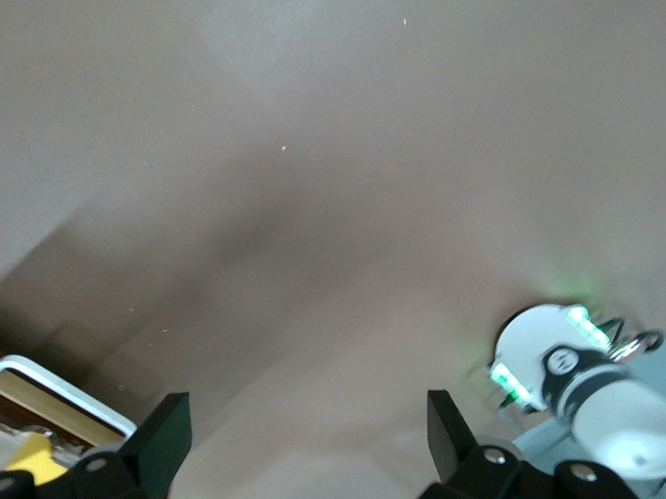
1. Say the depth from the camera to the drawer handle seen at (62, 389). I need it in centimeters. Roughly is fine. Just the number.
43
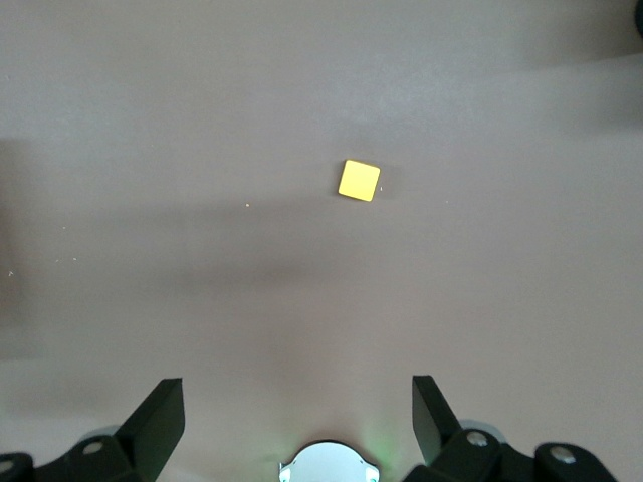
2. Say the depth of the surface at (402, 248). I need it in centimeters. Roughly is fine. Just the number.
62
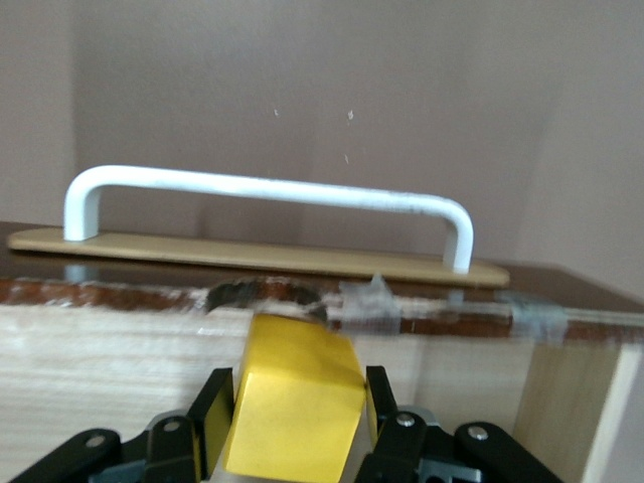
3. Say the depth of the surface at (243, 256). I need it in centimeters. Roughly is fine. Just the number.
15
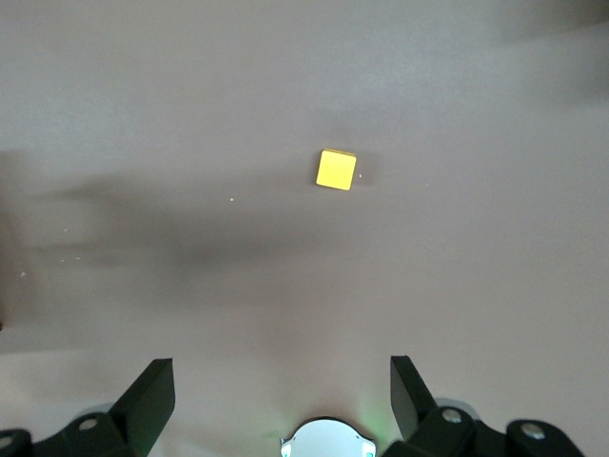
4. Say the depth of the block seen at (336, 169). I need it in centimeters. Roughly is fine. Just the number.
53
